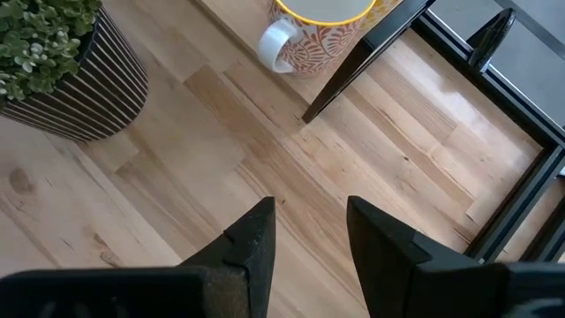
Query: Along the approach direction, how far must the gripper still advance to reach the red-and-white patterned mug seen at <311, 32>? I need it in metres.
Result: 0.130 m
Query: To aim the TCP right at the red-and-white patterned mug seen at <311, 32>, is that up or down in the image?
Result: up
